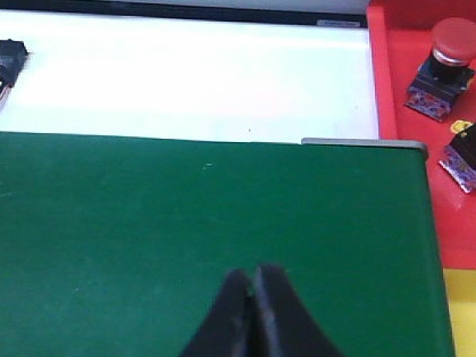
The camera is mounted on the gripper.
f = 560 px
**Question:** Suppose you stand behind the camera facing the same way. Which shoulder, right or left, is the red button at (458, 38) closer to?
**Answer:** right

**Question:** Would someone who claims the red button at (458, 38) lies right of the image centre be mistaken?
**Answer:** no

